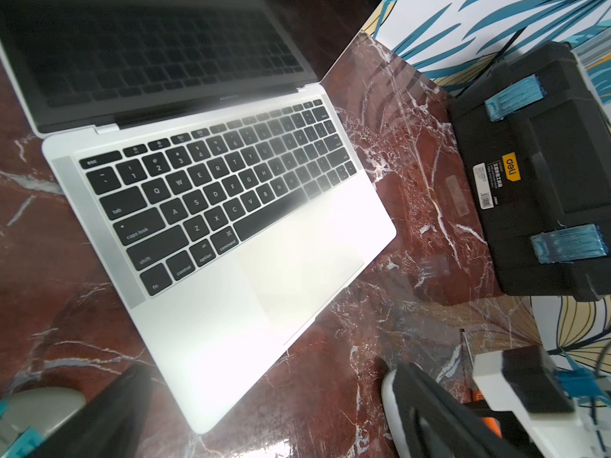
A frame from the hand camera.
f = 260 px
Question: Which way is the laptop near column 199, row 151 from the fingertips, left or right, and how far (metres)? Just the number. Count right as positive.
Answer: -0.063

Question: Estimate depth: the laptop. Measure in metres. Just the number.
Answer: 0.223

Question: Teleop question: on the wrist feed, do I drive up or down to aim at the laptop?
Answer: up

